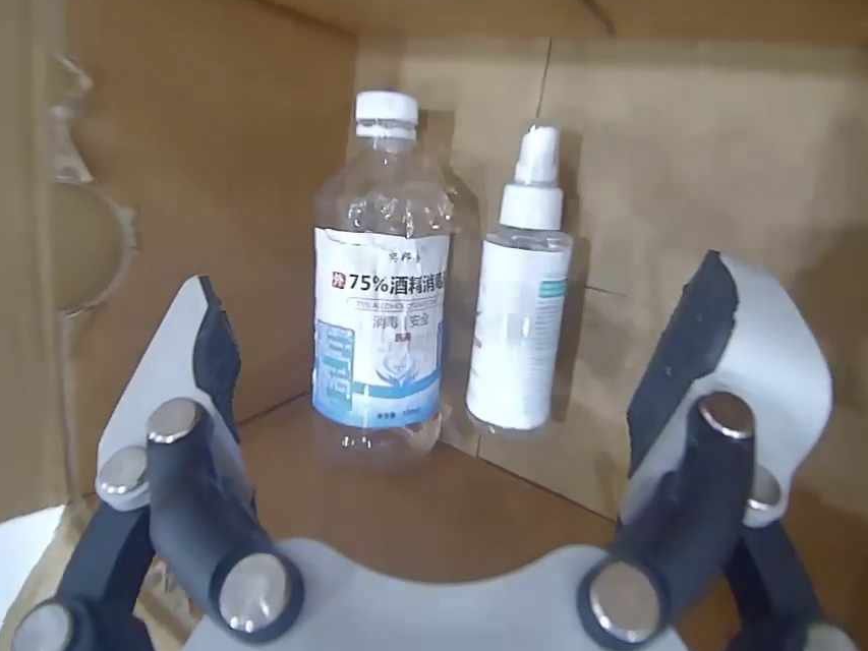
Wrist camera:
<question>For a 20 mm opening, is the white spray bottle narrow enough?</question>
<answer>no</answer>
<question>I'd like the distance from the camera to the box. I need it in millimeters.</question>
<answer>133</answer>
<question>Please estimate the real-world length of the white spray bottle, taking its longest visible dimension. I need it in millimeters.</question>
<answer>135</answer>
